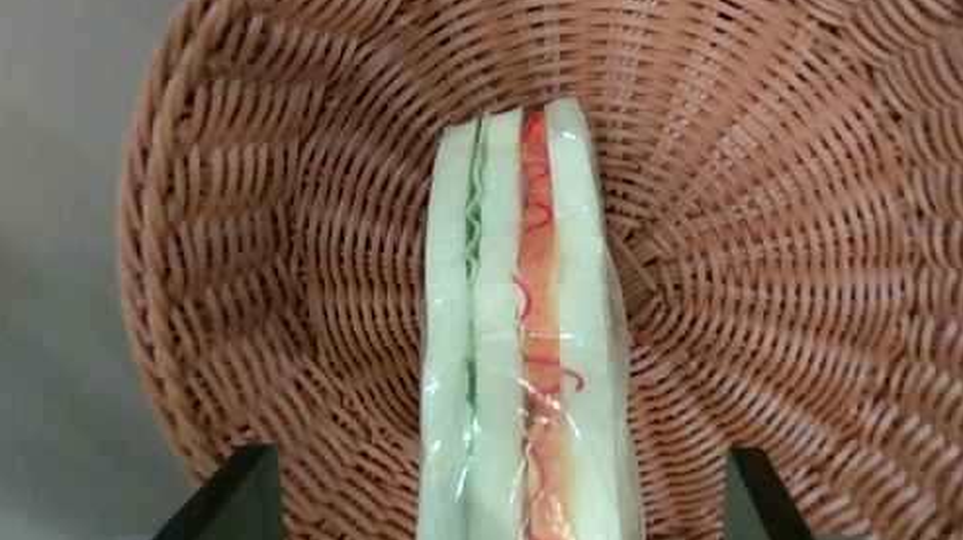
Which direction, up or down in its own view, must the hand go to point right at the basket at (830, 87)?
up

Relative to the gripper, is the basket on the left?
no

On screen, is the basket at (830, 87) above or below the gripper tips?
above

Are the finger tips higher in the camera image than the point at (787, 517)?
yes

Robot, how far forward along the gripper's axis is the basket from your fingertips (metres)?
0.092 m

